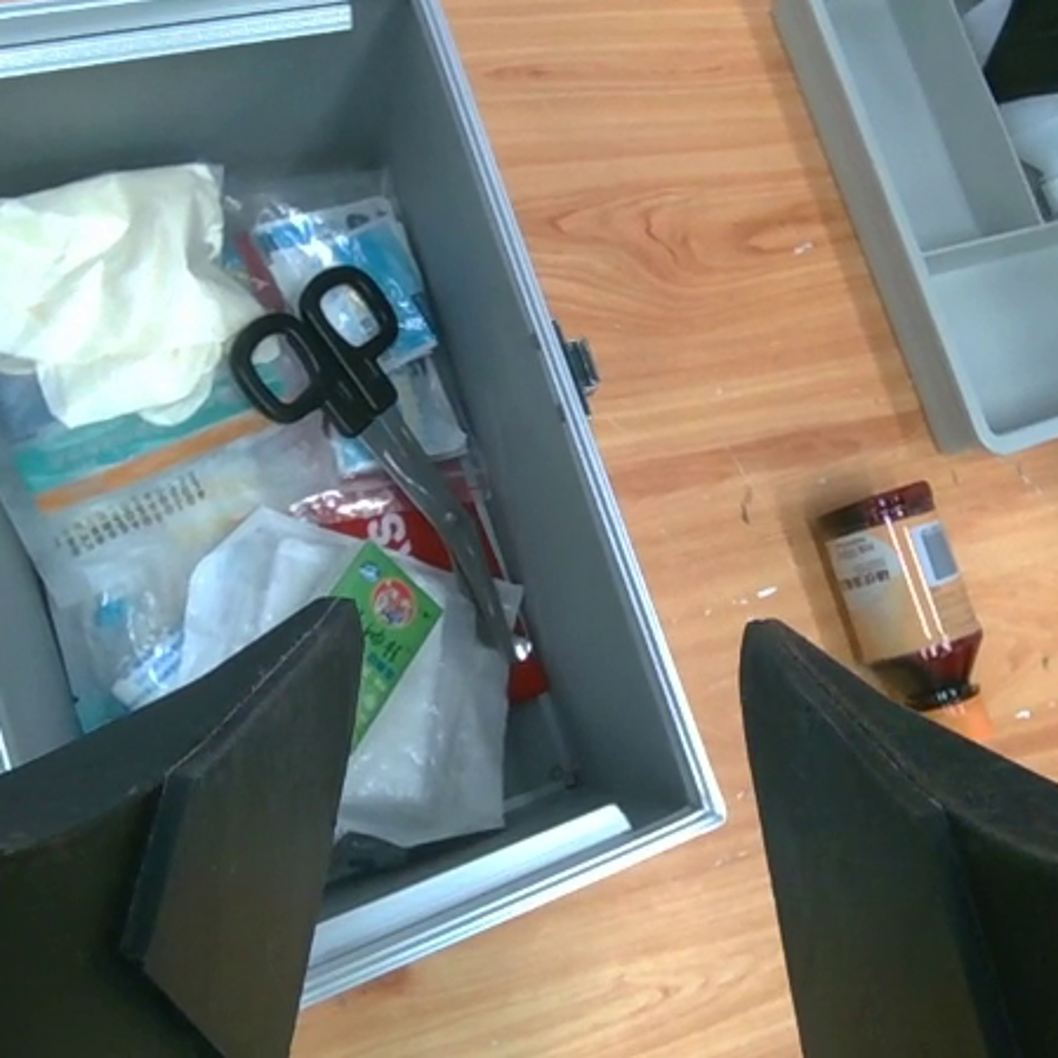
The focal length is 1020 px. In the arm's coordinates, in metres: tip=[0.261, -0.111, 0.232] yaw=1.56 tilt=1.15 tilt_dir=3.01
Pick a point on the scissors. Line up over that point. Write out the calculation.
Scissors: pixel (347, 387)
Where the gripper would land: (410, 700)
Gap right in the image ≈ -0.025 m
Gap up in the image ≈ 0.099 m
Image right, in the arm's axes = (cos(yaw), sin(yaw)) = (cos(1.56), sin(1.56)) = (0.011, 1.000)
Image up, in the arm's axes = (-sin(yaw), cos(yaw)) = (-1.000, 0.011)
Move = gap right * image right + gap up * image up = -0.025 * (0.011, 1.000) + 0.099 * (-1.000, 0.011) = (-0.099, -0.024) m
Goal = tip + move = (0.261, -0.111) + (-0.099, -0.024) = (0.162, -0.135) m
Distance to move = sqrt((-0.099)^2 + (-0.024)^2) = 0.102 m
Already lined up (within 0.02 m)? 0.102 >= 0.02, so no
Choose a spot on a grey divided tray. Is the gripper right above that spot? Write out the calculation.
Grey divided tray: pixel (1056, 333)
Where the gripper would land: (410, 700)
Gap right in the image ≈ 0.294 m
Gap up in the image ≈ 0.179 m
Image right, in the arm's axes = (cos(yaw), sin(yaw)) = (cos(1.56), sin(1.56)) = (0.011, 1.000)
Image up, in the arm's axes = (-sin(yaw), cos(yaw)) = (-1.000, 0.011)
Move = gap right * image right + gap up * image up = 0.294 * (0.011, 1.000) + 0.179 * (-1.000, 0.011) = (-0.176, 0.296) m
Goal = tip + move = (0.261, -0.111) + (-0.176, 0.296) = (0.085, 0.185) m
Distance to move = sqrt((-0.176)^2 + 0.296^2) = 0.344 m
Lined up (within 0.02 m)? 0.344 >= 0.02, so no
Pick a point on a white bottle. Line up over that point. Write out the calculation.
White bottle: pixel (1056, 126)
Where the gripper would land: (410, 700)
Gap right in the image ≈ 0.273 m
Gap up in the image ≈ 0.260 m
Image right, in the arm's axes = (cos(yaw), sin(yaw)) = (cos(1.56), sin(1.56)) = (0.011, 1.000)
Image up, in the arm's axes = (-sin(yaw), cos(yaw)) = (-1.000, 0.011)
Move = gap right * image right + gap up * image up = 0.273 * (0.011, 1.000) + 0.260 * (-1.000, 0.011) = (-0.257, 0.276) m
Goal = tip + move = (0.261, -0.111) + (-0.257, 0.276) = (0.004, 0.165) m
Distance to move = sqrt((-0.257)^2 + 0.276^2) = 0.377 m
Already lined up (within 0.02 m)? 0.377 >= 0.02, so no
